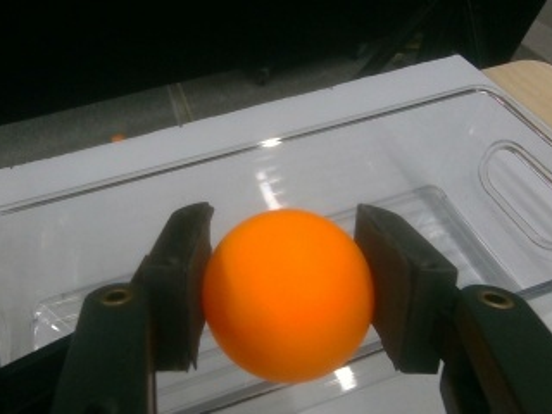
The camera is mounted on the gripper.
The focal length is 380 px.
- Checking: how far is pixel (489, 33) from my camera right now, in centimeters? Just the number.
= 115.9
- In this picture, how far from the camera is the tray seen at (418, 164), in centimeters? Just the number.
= 22.3
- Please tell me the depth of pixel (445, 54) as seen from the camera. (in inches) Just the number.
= 50.6
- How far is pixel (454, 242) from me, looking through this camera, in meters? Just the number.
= 0.221
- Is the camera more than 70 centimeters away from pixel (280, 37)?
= Yes
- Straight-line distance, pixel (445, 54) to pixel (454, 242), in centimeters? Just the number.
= 127.5
